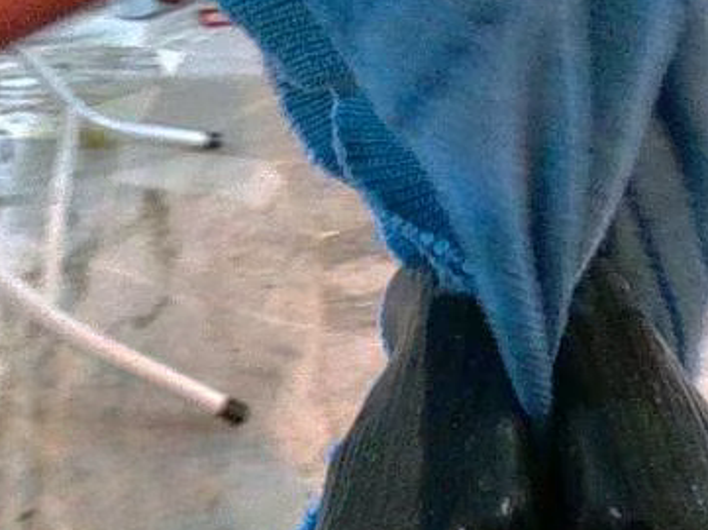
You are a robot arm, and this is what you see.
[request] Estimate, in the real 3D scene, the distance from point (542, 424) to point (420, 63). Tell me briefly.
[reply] I'd say 3.1 cm.
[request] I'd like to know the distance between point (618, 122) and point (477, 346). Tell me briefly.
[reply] Roughly 2.5 cm in a straight line.
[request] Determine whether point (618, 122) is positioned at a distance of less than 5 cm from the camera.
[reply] Nope
